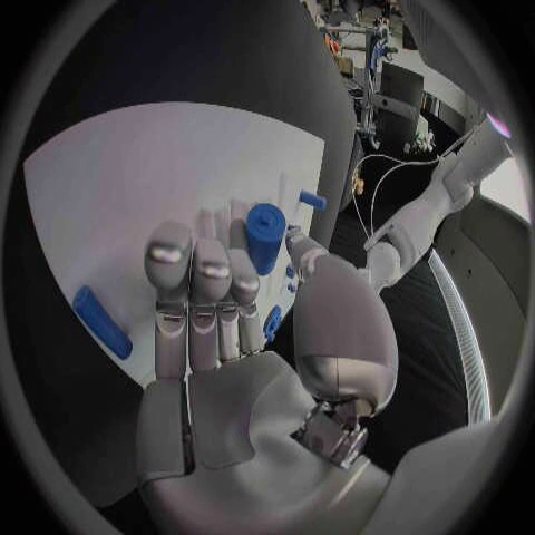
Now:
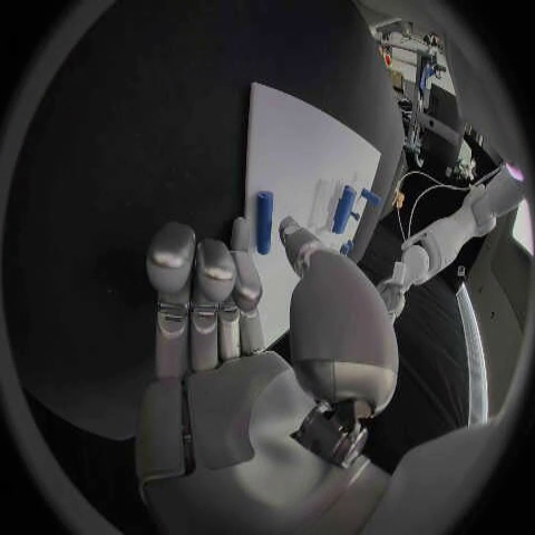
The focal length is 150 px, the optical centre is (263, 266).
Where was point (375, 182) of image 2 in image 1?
[322, 175]
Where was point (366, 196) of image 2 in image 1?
[307, 201]
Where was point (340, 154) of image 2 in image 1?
[239, 156]
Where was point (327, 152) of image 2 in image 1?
[203, 163]
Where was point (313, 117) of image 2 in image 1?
[149, 122]
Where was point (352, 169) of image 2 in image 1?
[275, 171]
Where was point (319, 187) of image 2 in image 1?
[204, 223]
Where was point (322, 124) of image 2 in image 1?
[177, 123]
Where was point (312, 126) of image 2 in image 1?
[150, 138]
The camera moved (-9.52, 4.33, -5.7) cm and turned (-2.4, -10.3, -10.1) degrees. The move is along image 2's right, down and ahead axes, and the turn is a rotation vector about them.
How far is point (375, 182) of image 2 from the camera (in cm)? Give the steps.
In image 1: (322, 175)
Lens distortion: too large to triangulate
Depth by eye ≈ 33.1 cm
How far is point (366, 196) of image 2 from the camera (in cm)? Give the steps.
In image 1: (307, 201)
Lens distortion: too large to triangulate
Depth by eye ≈ 25.9 cm
